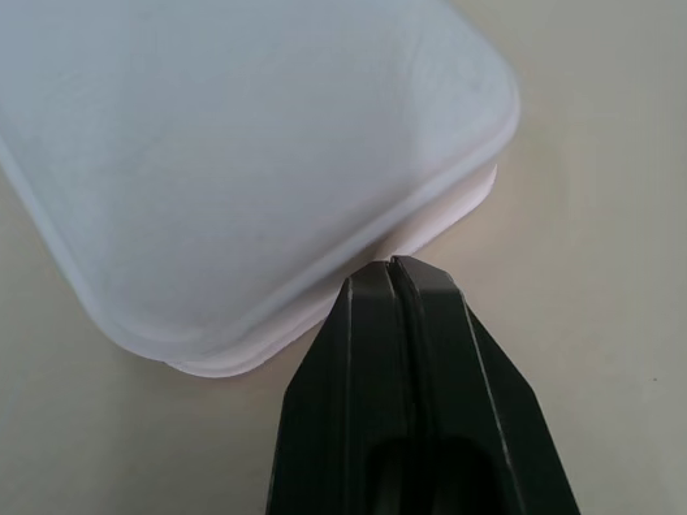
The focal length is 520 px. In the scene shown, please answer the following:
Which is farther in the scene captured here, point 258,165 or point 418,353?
point 258,165

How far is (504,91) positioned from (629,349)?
2.31 inches

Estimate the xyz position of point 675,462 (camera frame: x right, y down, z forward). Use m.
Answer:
(0.063, 0.039, 0.094)

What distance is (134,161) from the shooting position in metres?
0.093

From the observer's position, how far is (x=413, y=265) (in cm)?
7.3

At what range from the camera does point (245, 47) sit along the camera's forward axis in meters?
0.104

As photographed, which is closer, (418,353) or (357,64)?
(418,353)

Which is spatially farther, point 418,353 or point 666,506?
point 666,506

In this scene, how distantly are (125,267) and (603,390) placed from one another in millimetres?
93

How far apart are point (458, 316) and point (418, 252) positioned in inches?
1.87

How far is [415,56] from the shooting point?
101mm

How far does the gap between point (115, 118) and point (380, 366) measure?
7.1 cm

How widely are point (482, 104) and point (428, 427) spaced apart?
0.207 feet

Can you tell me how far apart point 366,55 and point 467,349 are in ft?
0.214

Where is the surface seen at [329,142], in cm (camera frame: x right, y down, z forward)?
(-0.2, -2.1, 9.4)

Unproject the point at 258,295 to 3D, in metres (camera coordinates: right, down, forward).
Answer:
(-0.014, 0.006, 0.083)

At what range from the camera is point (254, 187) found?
0.090m

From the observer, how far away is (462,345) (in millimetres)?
63

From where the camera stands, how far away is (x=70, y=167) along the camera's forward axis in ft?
0.308

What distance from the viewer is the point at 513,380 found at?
0.200ft

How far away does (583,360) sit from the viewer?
0.340 feet
